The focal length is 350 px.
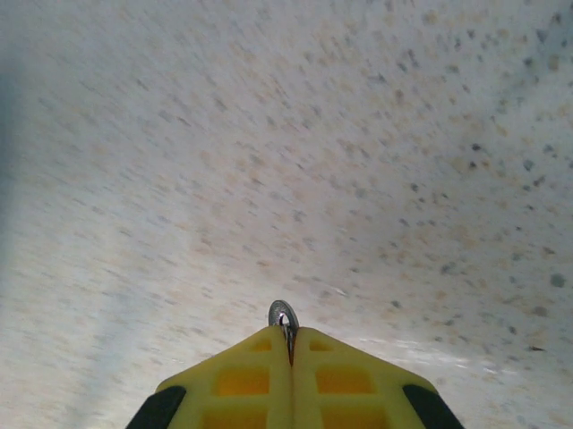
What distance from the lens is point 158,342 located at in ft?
0.586

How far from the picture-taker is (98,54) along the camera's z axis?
0.176 m

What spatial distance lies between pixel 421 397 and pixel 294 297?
0.081 metres

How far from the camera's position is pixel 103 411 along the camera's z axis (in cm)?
20.8

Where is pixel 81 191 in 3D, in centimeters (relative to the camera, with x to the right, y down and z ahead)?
(-11.5, -1.5, 19.4)

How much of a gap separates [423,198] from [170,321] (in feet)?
0.430

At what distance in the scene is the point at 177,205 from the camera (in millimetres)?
162

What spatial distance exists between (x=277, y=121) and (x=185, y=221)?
0.064 m

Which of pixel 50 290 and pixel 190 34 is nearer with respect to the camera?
pixel 190 34

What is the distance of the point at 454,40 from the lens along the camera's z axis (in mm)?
103

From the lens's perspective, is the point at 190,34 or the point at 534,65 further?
the point at 190,34

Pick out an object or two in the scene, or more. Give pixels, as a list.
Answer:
- key (282, 315)

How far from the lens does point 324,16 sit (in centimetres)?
12.1

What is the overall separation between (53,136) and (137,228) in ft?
0.276

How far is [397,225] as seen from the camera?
117 millimetres

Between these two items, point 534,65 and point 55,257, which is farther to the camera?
point 55,257

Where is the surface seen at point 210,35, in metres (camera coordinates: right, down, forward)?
(-0.032, -0.075, 0.143)

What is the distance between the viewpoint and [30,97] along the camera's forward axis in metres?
0.208
